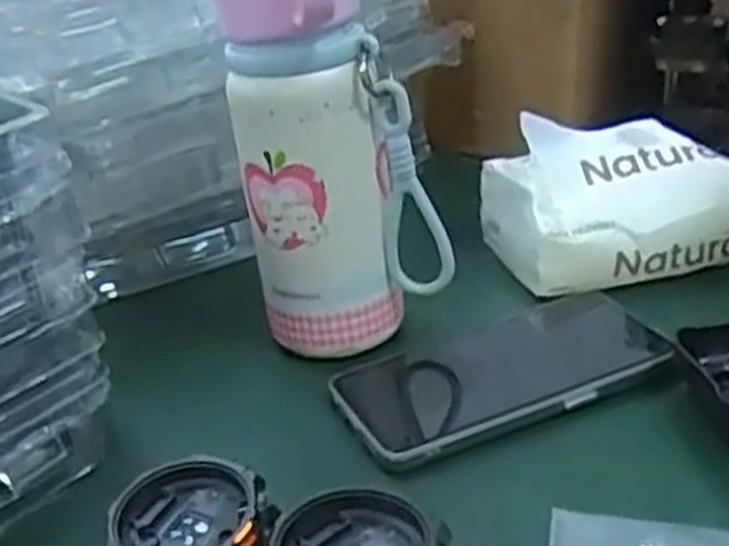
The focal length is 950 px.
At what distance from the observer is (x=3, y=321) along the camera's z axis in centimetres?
39.0

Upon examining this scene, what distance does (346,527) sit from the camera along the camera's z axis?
0.963 ft

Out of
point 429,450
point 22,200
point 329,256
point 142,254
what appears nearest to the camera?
point 22,200

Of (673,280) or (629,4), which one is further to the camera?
(629,4)

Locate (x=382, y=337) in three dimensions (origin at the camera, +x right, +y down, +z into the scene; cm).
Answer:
(1.0, 3.4, 49.9)

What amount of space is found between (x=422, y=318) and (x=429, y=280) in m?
0.056

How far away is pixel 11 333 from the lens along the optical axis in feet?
1.297

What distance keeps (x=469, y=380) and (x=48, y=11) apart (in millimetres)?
298

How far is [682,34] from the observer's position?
63.2 cm

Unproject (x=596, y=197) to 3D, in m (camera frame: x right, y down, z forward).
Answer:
(0.131, -0.043, 0.542)

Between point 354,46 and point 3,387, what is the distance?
22.1cm

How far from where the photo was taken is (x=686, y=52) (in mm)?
636

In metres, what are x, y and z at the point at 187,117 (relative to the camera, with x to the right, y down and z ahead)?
(-0.104, -0.091, 0.553)

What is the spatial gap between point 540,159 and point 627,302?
9.6 cm

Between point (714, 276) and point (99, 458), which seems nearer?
point (99, 458)

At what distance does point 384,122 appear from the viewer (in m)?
0.457

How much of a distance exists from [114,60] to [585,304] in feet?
0.960

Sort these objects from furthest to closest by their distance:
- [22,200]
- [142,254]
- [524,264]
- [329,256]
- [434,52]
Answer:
[434,52] > [142,254] > [524,264] > [329,256] > [22,200]

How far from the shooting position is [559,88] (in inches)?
27.54

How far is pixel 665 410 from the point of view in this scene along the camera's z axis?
1.487 ft

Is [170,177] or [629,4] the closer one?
[170,177]

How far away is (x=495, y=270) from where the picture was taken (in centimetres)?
58.1

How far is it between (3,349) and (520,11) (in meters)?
0.449
